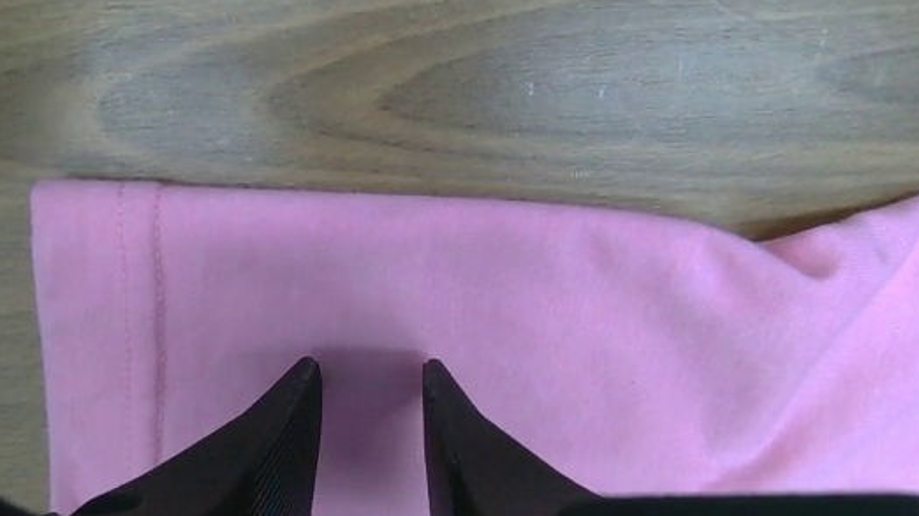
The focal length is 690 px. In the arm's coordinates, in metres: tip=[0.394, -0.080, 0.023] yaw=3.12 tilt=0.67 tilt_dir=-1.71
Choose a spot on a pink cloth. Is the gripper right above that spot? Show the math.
Pink cloth: pixel (664, 354)
Spot straight below the gripper: (366, 369)
Error right in the picture ≈ 0.068 m
Error up in the picture ≈ 0.001 m
Picture right, in the arm's axes = (cos(yaw), sin(yaw)) = (cos(3.12), sin(3.12)) = (-1.000, 0.022)
Picture up, in the arm's axes = (-sin(yaw), cos(yaw)) = (-0.022, -1.000)
Move = error right · picture right + error up · picture up = 0.068 · (-1.000, 0.022) + 0.001 · (-0.022, -1.000) = (-0.068, 0.000) m
Goal = tip + move = (0.394, -0.080) + (-0.068, 0.000) = (0.326, -0.080) m
Length of the move = √((-0.068)² + 0.000²) = 0.068 m
Lined up (within 0.02 m)? 0.068 ≥ 0.02, so no
